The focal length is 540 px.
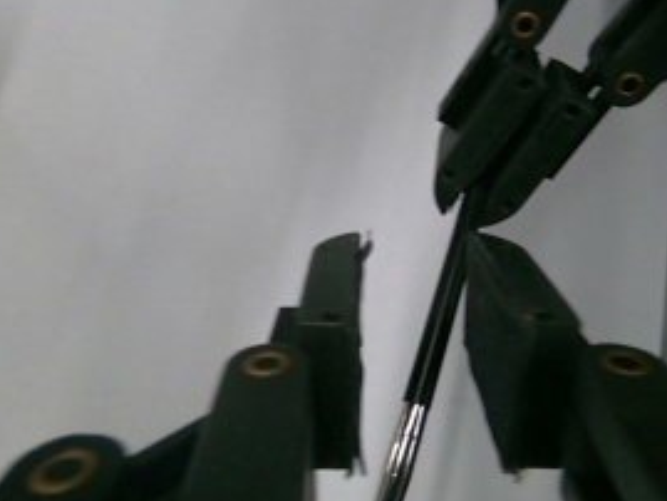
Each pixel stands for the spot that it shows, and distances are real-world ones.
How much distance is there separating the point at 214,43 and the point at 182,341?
12.9 cm

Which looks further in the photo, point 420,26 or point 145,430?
point 420,26

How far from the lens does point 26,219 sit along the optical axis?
0.22 meters

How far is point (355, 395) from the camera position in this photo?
0.08 metres

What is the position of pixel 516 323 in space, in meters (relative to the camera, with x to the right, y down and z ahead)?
(0.026, 0.011, 0.076)

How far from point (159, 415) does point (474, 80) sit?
0.15 meters

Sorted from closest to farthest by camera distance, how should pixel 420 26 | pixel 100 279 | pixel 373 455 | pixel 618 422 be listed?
pixel 618 422 < pixel 373 455 < pixel 100 279 < pixel 420 26

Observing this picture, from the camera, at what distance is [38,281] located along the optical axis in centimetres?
21.1

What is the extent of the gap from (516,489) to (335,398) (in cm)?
13.8

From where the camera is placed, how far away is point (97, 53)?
0.780ft

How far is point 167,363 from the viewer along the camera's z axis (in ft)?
0.66

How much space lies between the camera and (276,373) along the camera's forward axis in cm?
7.1

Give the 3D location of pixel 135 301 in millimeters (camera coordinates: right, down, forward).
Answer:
(-75, 19, 207)

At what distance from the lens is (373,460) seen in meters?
0.19

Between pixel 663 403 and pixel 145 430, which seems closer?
pixel 663 403

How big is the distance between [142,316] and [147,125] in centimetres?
8.0

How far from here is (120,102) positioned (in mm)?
231

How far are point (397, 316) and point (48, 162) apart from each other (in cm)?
15.5

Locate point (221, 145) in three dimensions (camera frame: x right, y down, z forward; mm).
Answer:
(-46, -43, 224)

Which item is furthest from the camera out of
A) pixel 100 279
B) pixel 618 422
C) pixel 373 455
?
pixel 100 279

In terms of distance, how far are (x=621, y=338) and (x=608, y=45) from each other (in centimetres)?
12.5

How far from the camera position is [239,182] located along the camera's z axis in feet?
0.72

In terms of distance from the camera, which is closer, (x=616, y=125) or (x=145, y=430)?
(x=145, y=430)
